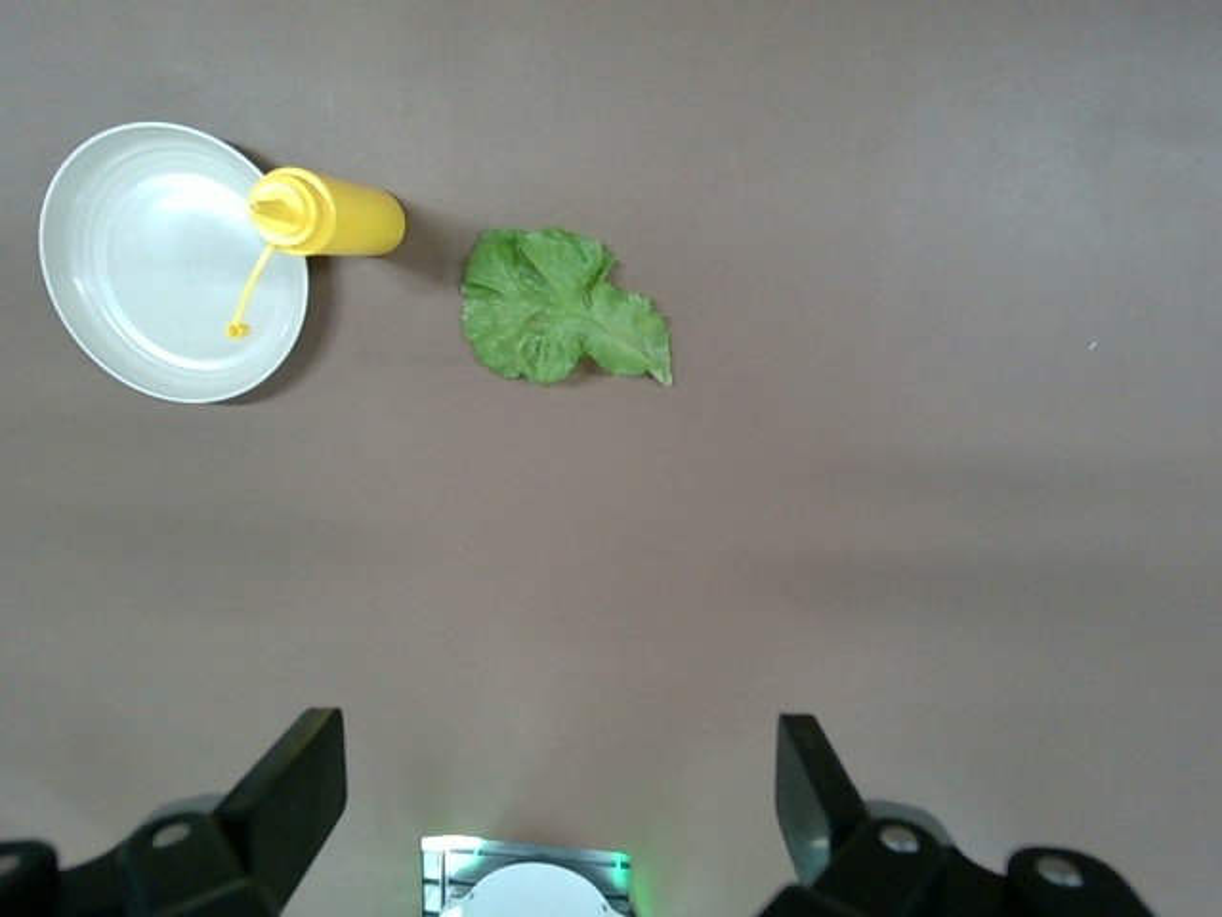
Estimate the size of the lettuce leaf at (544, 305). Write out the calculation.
True span: about 14.0 cm
Edge pixels: (464, 304), (651, 307)
Apparent span = sqrt((651 - 464)^2 + (307 - 304)^2) = 187 px
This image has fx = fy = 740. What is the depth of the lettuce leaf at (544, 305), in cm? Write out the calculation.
Depth = focal length * true span / apparent span = 740 * 14.0 / 187 = 55.4 cm
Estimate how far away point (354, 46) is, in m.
0.514
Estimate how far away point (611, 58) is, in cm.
50.8
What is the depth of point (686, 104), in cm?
51.3
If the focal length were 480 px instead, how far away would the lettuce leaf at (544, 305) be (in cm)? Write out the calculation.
Depth = focal length * true span / apparent span = 480 * 14.0 / 187 = 35.9 cm
